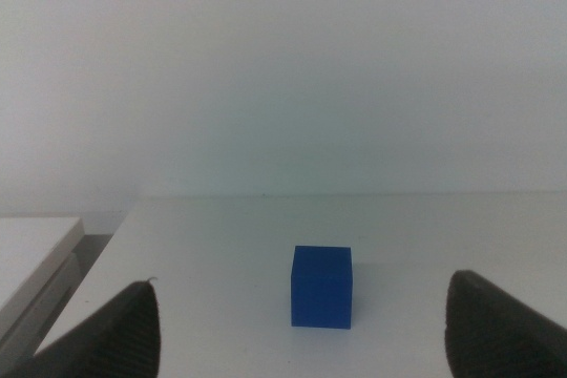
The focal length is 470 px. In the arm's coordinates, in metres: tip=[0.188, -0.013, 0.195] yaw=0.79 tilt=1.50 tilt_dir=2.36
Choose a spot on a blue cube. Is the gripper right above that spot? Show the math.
Blue cube: at (322, 263)
Going straight down, the gripper lands: below the image
Gap right in the image ~ 0.030 m
Gap up in the image ~ 0.242 m
Image right, in the arm's axes = (cos(yaw), sin(yaw)) = (cos(0.79), sin(0.79)) = (0.704, 0.710)
Image up, in the arm's axes = (-sin(yaw), cos(yaw)) = (-0.710, 0.704)
Move = gap right * image right + gap up * image up = 0.030 * (0.704, 0.710) + 0.242 * (-0.710, 0.704) = (-0.151, 0.192) m
Goal = tip + move = (0.188, -0.013) + (-0.151, 0.192) = (0.037, 0.179) m
Distance to move = sqrt((-0.151)**2 + 0.192**2) = 0.244 m
Lined up (within 0.02 m)? 0.244 >= 0.02, so no
